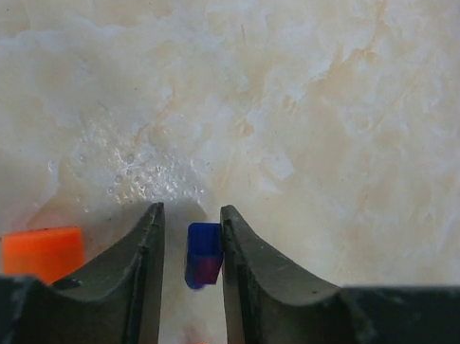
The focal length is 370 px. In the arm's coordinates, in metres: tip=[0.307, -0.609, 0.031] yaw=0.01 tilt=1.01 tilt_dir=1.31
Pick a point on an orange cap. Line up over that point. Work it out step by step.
Orange cap: at (48, 254)
Spot straight below the gripper: (184, 213)
Gap right in the image: about -0.054 m
Gap up in the image: about -0.011 m
Image right, in the arm's axes = (cos(yaw), sin(yaw)) = (cos(0.01), sin(0.01)) = (1.000, 0.010)
Image up, in the arm's axes = (-sin(yaw), cos(yaw)) = (-0.010, 1.000)
Move = gap right * image right + gap up * image up = -0.054 * (1.000, 0.010) + (-0.011) * (-0.010, 1.000) = (-0.054, -0.012) m
Target = tip + move = (0.307, -0.609) + (-0.054, -0.012) = (0.253, -0.621) m
Distance to move = sqrt((-0.054)^2 + (-0.012)^2) = 0.055 m
Lined up before the move (within 0.02 m)? 0.055 >= 0.02, so no
